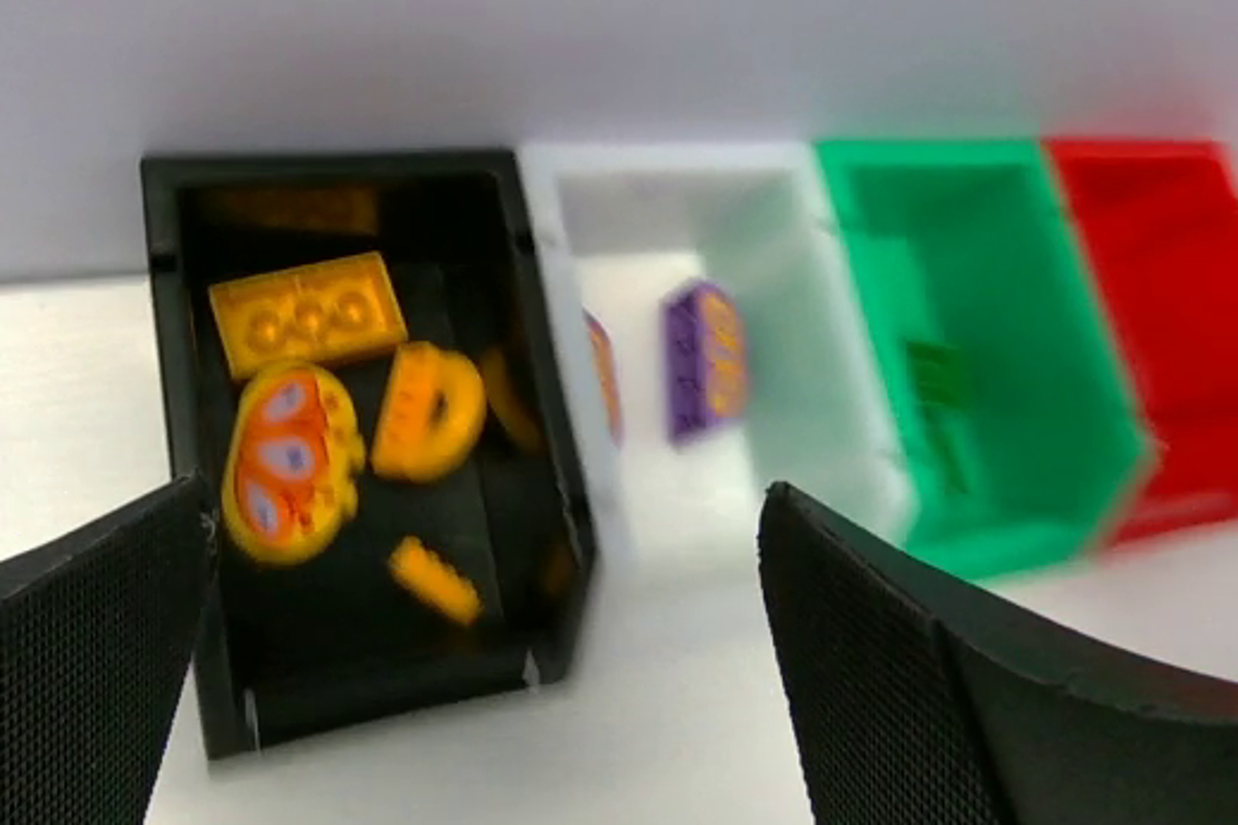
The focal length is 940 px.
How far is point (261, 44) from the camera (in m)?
0.241
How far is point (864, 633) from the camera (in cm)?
10.2
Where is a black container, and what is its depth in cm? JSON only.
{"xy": [311, 647], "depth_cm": 32.2}
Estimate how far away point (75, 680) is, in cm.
10.3
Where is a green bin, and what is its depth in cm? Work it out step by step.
Pixel: (1026, 444)
Edge pixels: (948, 143), (1043, 564)
Span in the image = sqrt((1043 - 948)^2 + (564 - 143)^2) = 432 px
Actual span: about 17.9 cm
Distance from the camera = focal length * actual span / span in the image = 940 * 17.9 / 432 = 38.9 cm
